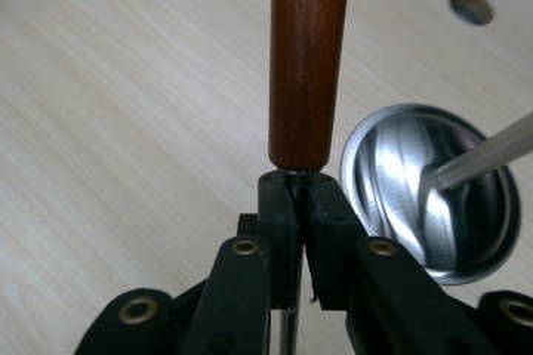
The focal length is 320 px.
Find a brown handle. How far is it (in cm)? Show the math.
Position in the image: (307, 19)
Edge pixels: (271, 84), (337, 86)
Apparent size = √((337 - 271)² + (86 - 84)²) = 66 px
Real size ≈ 1.6 cm
Distance = focal length · real size / apparent size = 320 · 1.6 / 66 = 7.8 cm
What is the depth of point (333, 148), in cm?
25.7
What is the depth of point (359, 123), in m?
0.269
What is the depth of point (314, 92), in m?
0.079
